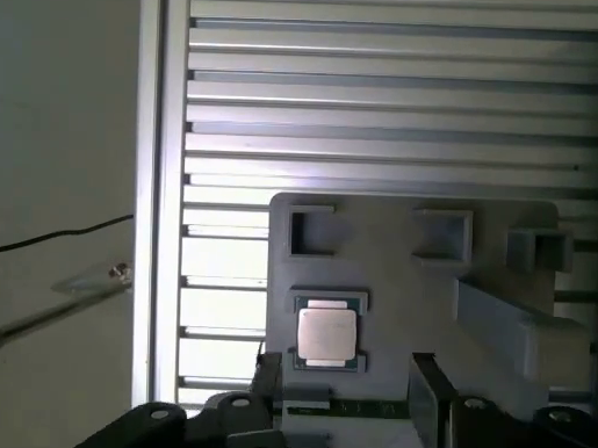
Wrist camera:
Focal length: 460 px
Input: Please report the distance between the lens and the spot at pixel column 216, row 164.
Output: The spot at pixel column 216, row 164 has a depth from the camera of 35.4 cm.
Input: Please report the distance between the lens and the spot at pixel column 366, row 69.
Output: Measured from the camera, the spot at pixel column 366, row 69 is 34.7 cm away.
Input: Check the photo: how much farther is the spot at pixel column 71, row 197 than the spot at pixel column 204, row 132?
Output: With the spot at pixel column 204, row 132 set to zero depth, the spot at pixel column 71, row 197 sits at 85.5 cm.
Input: Camera distance of the spot at pixel column 524, row 245?
Output: Relative to the camera, the spot at pixel column 524, row 245 sits at a depth of 30.9 cm.
Input: Work out how far the spot at pixel column 22, row 212 is from the spot at pixel column 71, row 197.
Output: The vector from the spot at pixel column 22, row 212 to the spot at pixel column 71, row 197 has a length of 13.8 cm.
Input: Tell me how far into the scene the spot at pixel column 466, row 171 sits, measured from the camera.
Output: The picture puts the spot at pixel column 466, row 171 at a depth of 34.6 cm.
